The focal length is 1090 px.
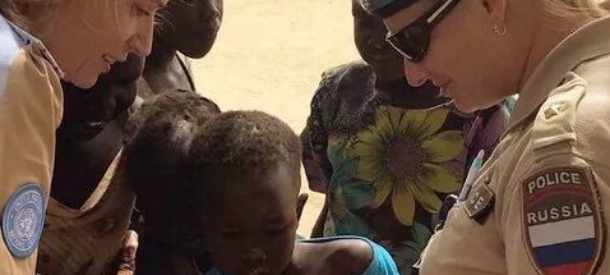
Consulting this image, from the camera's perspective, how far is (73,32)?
171 cm

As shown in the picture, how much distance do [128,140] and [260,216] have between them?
0.36 m

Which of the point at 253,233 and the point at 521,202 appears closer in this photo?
the point at 521,202

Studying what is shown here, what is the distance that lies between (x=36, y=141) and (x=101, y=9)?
0.29 meters

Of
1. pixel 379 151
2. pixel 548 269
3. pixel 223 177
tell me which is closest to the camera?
pixel 548 269

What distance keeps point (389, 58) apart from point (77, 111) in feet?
3.66

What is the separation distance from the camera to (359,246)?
8.52ft

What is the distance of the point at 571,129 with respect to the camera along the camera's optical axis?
1508 mm

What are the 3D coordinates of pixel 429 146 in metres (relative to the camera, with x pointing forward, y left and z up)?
(3.19, -0.36, -0.03)

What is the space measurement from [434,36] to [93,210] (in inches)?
35.7

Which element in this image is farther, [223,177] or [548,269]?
[223,177]

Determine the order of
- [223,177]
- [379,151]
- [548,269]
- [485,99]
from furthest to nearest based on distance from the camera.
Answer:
[379,151] → [223,177] → [485,99] → [548,269]

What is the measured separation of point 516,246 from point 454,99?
39 centimetres

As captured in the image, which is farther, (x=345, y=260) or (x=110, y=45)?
(x=345, y=260)

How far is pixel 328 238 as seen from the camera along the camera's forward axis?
2.60m

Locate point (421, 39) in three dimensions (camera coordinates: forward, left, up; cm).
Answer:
(176, -19, 16)

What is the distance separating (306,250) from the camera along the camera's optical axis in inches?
102

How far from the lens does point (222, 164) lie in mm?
2430

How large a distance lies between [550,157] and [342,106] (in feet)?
6.26

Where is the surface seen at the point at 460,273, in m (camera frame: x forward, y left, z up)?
(1.72, -0.24, -0.21)

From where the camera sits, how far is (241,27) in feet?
38.2

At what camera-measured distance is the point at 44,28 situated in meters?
1.68

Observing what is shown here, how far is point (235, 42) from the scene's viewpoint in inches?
424
